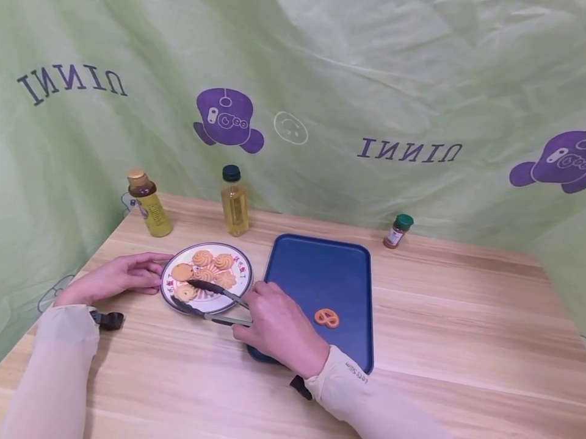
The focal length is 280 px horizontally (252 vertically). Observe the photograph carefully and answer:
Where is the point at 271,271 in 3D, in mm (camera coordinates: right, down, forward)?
(-45, 121, 601)

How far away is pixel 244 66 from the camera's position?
17.24 inches

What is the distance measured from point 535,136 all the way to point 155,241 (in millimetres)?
785

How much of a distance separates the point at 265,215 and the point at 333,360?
0.44 metres

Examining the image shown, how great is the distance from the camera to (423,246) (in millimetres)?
684

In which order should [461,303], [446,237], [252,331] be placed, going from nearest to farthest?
[252,331], [461,303], [446,237]

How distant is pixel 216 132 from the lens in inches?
20.97

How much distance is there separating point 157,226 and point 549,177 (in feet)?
2.61

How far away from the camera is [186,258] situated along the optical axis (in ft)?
1.97

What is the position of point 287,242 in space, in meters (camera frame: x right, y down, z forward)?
(-0.012, 0.058, 0.648)

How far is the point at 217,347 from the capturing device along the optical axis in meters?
0.49

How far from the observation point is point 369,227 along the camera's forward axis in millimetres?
728

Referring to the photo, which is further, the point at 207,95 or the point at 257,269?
the point at 257,269

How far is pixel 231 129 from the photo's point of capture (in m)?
0.53

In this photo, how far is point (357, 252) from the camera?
2.141 ft

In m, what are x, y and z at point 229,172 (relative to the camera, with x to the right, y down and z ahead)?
(-0.118, -0.096, 0.526)

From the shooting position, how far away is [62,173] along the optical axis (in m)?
0.53

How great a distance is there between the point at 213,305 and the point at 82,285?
21.6 cm

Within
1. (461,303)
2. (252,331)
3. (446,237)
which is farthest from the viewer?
(446,237)

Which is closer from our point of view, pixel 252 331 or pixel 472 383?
pixel 252 331

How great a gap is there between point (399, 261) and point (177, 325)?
0.48m

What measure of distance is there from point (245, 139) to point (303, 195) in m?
0.20

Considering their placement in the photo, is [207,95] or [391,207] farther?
[391,207]
